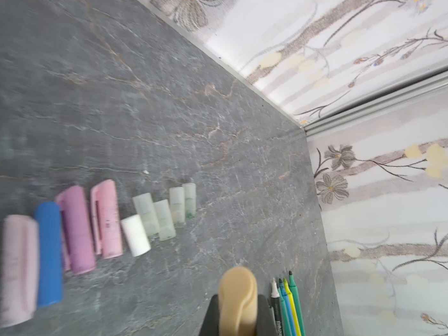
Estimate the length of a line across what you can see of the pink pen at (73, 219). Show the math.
Real span ≈ 5.7 cm
Edge pixels: (69, 188), (81, 273)
Apparent span = sqrt((81 - 69)^2 + (273 - 188)^2) = 86 px
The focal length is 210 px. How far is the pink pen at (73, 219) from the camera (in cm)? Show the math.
Distance from the camera = focal length * real span / apparent span = 210 * 5.7 / 86 = 13.9 cm
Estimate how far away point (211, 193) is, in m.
0.28
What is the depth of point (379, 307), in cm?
65.4
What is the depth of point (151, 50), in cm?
25.4
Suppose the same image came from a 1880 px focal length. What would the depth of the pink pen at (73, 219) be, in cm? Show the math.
Distance from the camera = focal length * real span / apparent span = 1880 * 5.7 / 86 = 124.6 cm
